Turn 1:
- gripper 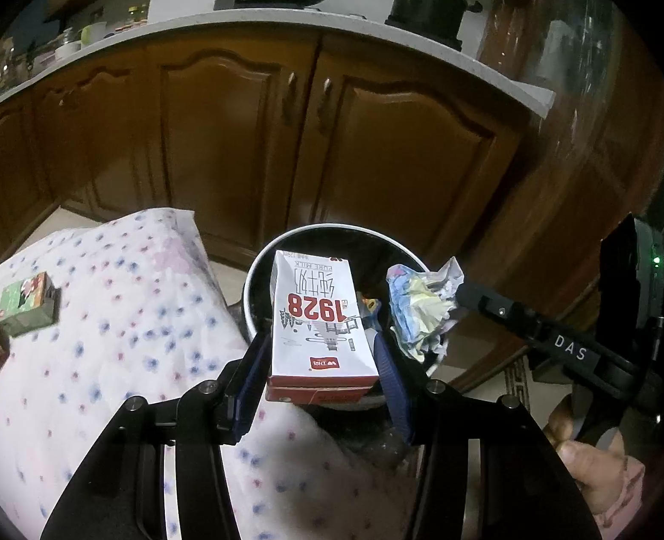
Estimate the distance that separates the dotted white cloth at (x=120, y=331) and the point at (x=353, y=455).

22.9 centimetres

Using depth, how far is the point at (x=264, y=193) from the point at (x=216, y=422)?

62.3 centimetres

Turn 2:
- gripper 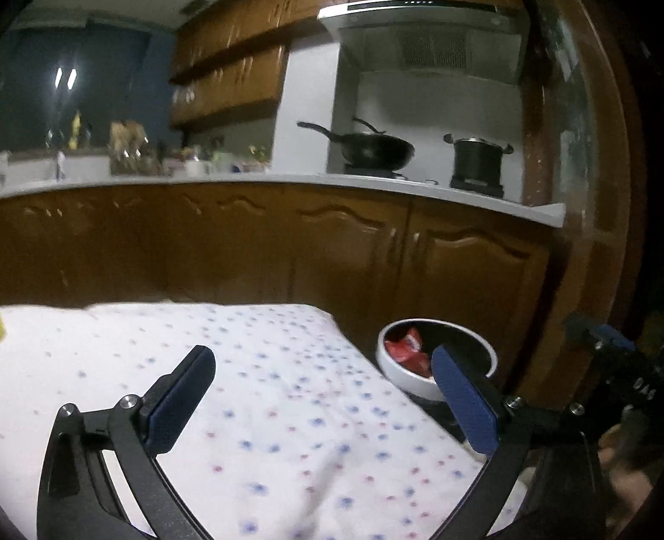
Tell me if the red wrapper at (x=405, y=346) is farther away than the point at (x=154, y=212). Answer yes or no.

no

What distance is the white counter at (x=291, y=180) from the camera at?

87.0 centimetres

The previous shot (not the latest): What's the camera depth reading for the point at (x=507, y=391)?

75.2 centimetres

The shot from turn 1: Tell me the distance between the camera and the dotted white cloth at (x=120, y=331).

17.6 centimetres

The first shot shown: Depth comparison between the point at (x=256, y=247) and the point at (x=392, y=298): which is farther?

the point at (x=256, y=247)

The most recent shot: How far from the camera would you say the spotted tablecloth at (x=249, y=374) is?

31.1 centimetres

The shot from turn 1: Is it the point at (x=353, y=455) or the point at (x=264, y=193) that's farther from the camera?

the point at (x=264, y=193)

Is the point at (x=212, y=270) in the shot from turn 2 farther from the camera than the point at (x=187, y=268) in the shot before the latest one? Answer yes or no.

yes

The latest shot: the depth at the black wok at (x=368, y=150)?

92.6 centimetres

